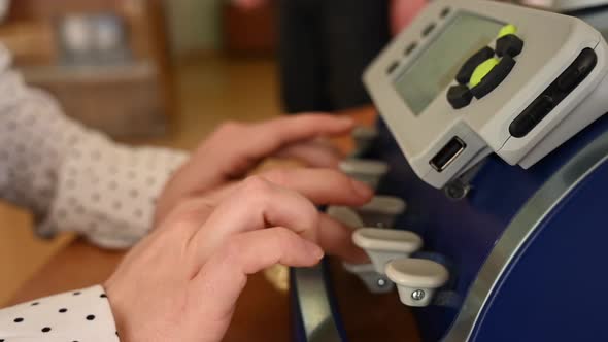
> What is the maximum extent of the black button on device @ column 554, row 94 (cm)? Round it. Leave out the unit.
4
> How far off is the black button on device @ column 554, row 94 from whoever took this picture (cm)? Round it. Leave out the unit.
31
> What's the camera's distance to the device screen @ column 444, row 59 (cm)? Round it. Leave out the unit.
40
